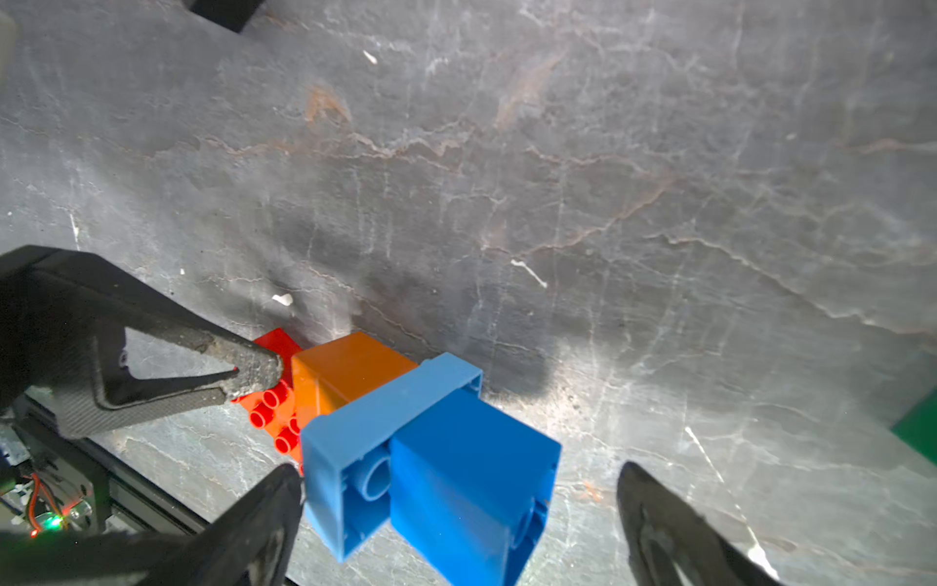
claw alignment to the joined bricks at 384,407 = left 24 mm, then up 11 mm
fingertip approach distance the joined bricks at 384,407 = 15 mm
